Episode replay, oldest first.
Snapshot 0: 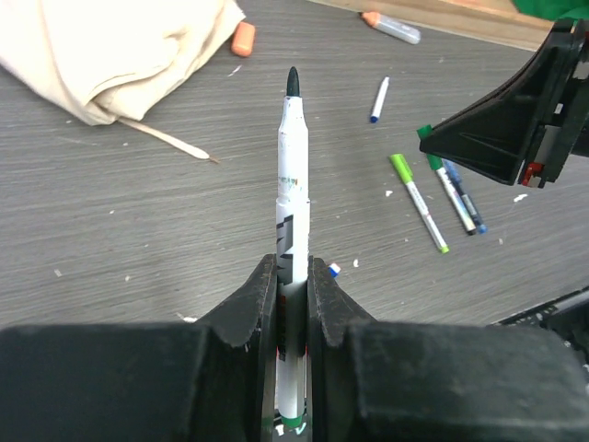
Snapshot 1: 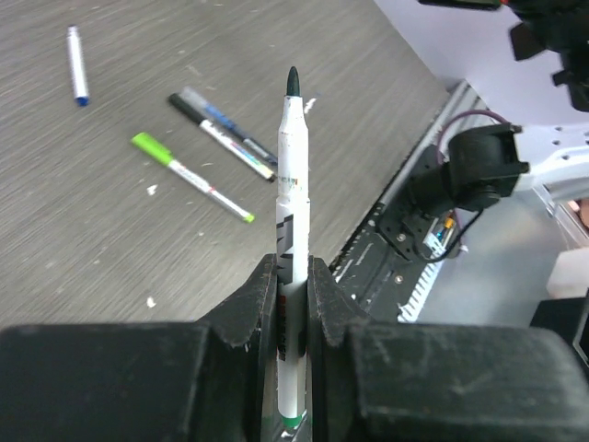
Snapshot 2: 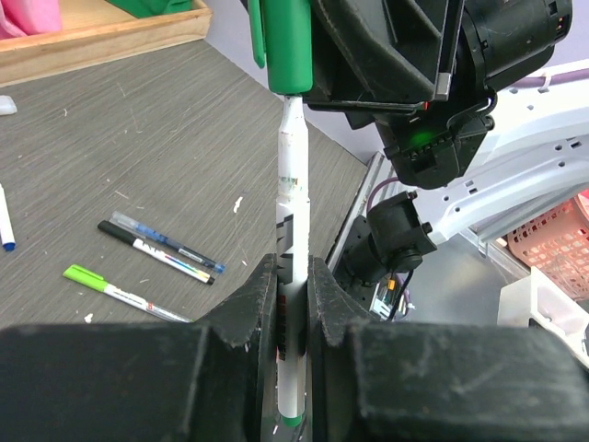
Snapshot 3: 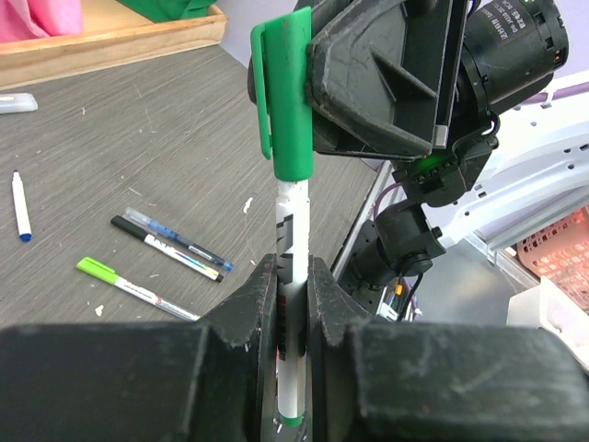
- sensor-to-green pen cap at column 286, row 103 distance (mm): 90
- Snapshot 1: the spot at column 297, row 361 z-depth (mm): 117
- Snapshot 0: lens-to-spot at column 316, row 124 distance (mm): 450
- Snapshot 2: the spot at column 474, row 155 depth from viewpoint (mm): 283
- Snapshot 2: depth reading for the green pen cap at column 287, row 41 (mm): 83
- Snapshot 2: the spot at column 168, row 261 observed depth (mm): 411
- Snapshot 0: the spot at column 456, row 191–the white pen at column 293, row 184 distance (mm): 454
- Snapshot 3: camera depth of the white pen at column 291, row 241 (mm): 106
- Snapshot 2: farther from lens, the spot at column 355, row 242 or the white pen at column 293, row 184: spot at column 355, row 242
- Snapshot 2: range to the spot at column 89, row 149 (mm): 445
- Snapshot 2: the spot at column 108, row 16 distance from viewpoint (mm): 582
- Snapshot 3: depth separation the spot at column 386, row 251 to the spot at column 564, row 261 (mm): 267
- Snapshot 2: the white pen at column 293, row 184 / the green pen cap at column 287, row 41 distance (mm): 35
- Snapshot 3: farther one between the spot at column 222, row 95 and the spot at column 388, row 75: spot at column 222, row 95
